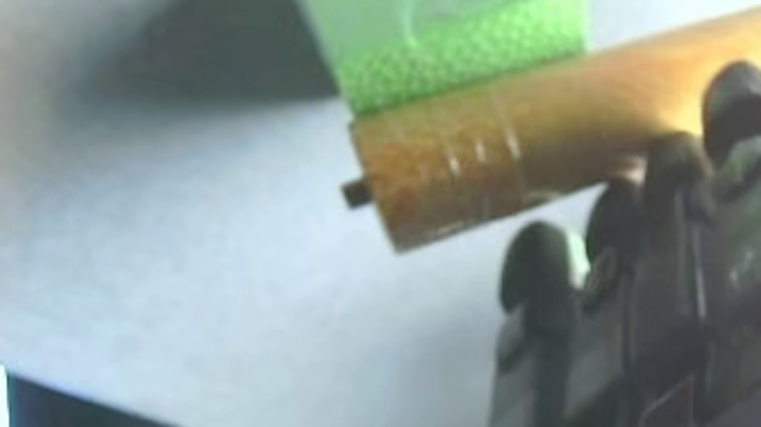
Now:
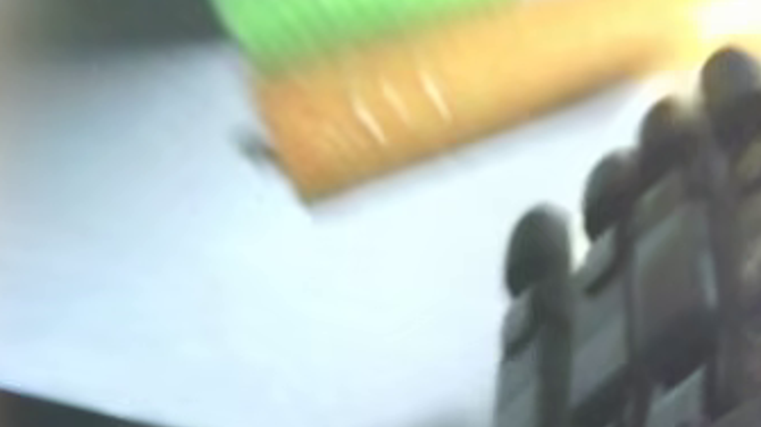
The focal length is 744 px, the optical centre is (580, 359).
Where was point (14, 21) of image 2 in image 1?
[137, 68]
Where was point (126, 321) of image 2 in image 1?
[202, 342]
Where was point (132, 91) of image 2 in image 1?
[232, 133]
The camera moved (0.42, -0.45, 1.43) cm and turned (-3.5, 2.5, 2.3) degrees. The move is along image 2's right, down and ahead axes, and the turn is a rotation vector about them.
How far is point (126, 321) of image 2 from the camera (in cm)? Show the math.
Same point in image 1: (202, 342)
Lens distortion: small
With the camera's turn undone = (202, 342) rotated by (3.5, -2.5, -2.3) degrees = (158, 312)
Parallax in x = 158 − 126 = 32 px
Pixels from centre = 158 − 580 = -422 px
Depth = (focal length × move right − pixels from centre × move ahead) ÷ parallax = (744 × 0.42 − (-422) × 1.43) ÷ 32 = (312.48 − (-603.46)) ÷ 32 = 915.94 ÷ 32 = 28.6 cm
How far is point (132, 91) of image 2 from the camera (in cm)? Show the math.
Same point in image 1: (232, 133)
Lens distortion: small
With the camera's turn undone = (232, 133) rotated by (3.5, -2.5, -2.3) degrees = (174, 92)
Parallax in x = 174 − 132 = 42 px
Pixels from centre = 174 − 580 = -406 px
Depth = (focal length × move right − pixels from centre × move ahead) ÷ parallax = (744 × 0.42 − (-406) × 1.43) ÷ 42 = (312.48 − (-580.58)) ÷ 42 = 893.06 ÷ 42 = 21.3 cm
